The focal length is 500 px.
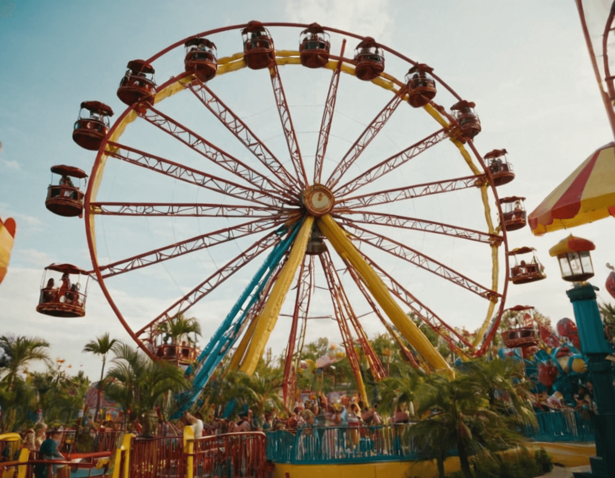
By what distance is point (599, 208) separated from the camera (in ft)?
23.0

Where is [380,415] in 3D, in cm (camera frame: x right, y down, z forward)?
(184, 442, 1254)

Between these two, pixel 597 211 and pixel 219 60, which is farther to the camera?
pixel 219 60

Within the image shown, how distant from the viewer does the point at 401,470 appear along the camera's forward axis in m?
10.7

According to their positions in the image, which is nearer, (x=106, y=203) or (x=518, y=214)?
(x=106, y=203)

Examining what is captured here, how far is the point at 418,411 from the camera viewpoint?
422 inches

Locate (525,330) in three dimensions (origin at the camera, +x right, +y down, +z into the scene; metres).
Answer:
(9.36, 3.94, 21.55)

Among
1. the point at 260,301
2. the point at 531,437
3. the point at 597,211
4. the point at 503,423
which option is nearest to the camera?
the point at 597,211

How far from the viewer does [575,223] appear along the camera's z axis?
8.03m

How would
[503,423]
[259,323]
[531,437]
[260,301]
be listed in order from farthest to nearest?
1. [260,301]
2. [259,323]
3. [531,437]
4. [503,423]

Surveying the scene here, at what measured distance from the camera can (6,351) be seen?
87.7ft

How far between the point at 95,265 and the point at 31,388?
1489 centimetres

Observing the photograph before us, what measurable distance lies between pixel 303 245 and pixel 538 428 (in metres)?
9.48

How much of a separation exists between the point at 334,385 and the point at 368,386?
2163 cm

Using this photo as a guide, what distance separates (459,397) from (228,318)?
9825 mm

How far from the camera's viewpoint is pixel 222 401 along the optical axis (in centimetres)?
1709

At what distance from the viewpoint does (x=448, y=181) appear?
69.9ft

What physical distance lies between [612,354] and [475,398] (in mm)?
2853

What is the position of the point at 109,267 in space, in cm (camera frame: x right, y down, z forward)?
(-685, 99, 1733)

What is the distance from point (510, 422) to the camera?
11.1 meters

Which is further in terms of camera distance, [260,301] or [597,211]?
[260,301]

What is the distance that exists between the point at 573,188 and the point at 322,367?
40.0m

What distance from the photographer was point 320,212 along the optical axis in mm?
19734
